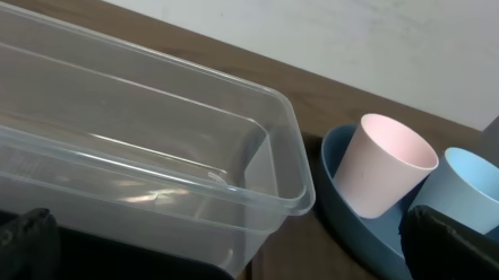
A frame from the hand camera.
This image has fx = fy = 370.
How far does the light blue cup sit to either side of the jaws? Roughly is fine. Answer: right: 21 cm
how far forward along the gripper's axis is the light blue cup relative to the finger tips
Roughly is fine. Answer: roughly 18 cm
